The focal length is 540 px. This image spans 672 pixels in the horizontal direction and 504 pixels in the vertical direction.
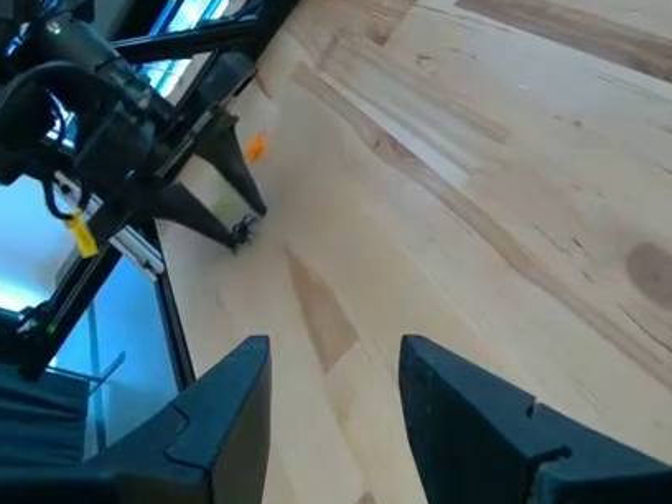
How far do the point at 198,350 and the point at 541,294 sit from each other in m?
0.273

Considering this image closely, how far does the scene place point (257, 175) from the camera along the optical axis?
17.89 inches

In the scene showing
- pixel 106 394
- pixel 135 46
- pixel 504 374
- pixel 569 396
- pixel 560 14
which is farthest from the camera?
pixel 106 394

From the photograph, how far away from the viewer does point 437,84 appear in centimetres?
34.0

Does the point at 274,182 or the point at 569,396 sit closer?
the point at 569,396

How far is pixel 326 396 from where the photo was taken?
300 mm

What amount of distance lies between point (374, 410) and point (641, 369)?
123 mm

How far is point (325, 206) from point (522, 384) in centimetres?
18.8

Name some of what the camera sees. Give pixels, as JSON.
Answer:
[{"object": "orange trinket", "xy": [254, 147]}]

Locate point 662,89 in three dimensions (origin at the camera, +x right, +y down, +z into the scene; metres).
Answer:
(0.137, -0.068, 0.237)

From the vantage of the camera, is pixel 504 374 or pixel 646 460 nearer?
pixel 646 460

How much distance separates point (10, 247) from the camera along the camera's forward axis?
3.312 m

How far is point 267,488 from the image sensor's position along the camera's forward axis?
30.3 centimetres

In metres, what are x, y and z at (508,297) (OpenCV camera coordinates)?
(0.077, 0.021, 0.249)

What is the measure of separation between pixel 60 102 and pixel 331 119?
19.5cm

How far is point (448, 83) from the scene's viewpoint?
1.093 ft

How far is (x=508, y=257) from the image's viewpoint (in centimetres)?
25.7

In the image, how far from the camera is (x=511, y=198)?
0.881 feet
